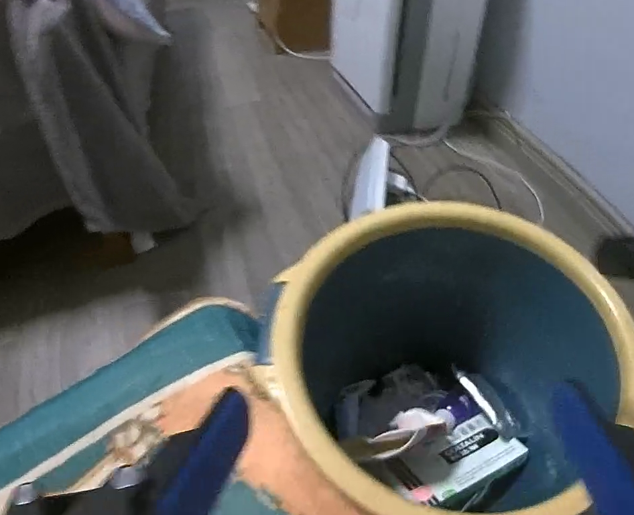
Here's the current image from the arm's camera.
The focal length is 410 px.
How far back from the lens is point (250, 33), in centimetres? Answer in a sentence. The photo places point (250, 33) at a depth of 156.2cm.
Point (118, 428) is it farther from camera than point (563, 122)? No
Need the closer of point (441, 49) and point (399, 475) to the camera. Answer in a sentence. Of point (441, 49) and point (399, 475), the one in front from the camera's view is point (399, 475).
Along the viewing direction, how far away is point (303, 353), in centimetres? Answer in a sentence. Looking through the camera, point (303, 353) is about 25.4cm away.
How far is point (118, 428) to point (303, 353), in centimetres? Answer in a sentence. As the crow flies, point (118, 428) to point (303, 353) is 13.5cm.
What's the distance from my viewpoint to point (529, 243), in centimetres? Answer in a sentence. The distance between the lens and point (529, 243) is 30.7cm.
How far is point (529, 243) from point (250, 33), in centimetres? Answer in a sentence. Taking depth into account, point (529, 243) and point (250, 33) are 163.9cm apart.
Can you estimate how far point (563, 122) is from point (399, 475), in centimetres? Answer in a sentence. The straight-line distance between point (399, 475) and point (563, 122) is 72.7cm.
